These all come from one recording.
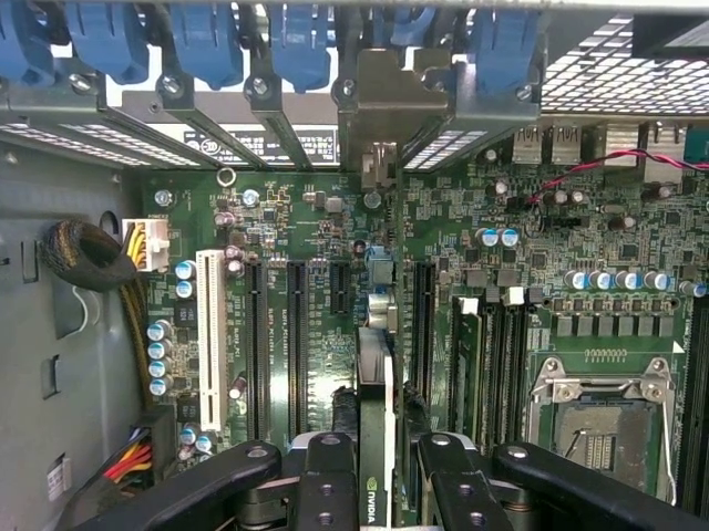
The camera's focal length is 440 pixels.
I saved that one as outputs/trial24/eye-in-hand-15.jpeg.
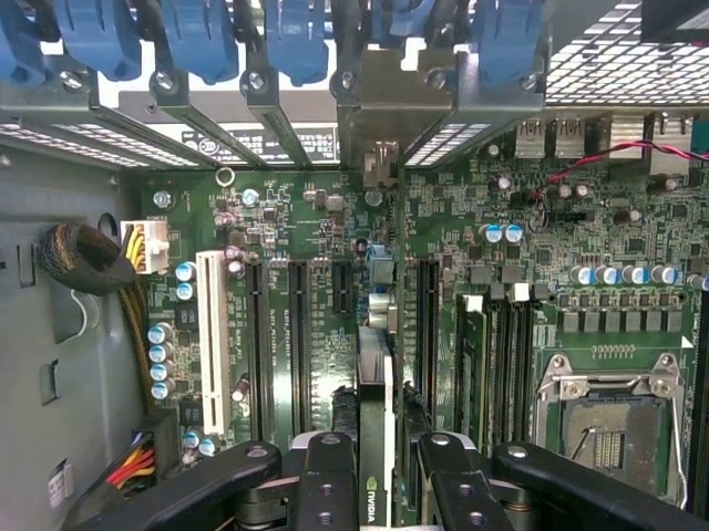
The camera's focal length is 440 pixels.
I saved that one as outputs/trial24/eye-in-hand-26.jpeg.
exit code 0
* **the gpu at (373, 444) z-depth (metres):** 0.132
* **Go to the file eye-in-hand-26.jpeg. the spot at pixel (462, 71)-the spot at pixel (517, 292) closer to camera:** spot at pixel (462, 71)
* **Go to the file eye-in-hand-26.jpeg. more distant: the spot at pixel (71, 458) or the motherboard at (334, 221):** motherboard at (334, 221)
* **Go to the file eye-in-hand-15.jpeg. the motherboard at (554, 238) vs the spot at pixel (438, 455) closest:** spot at pixel (438, 455)
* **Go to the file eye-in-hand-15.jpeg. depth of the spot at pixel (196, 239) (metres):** 0.210
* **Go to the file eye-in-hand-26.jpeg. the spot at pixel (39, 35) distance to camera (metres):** 0.090
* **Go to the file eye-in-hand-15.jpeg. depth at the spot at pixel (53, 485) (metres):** 0.158
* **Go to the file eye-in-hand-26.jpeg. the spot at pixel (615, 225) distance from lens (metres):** 0.211
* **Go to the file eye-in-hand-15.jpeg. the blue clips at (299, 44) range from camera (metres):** 0.086
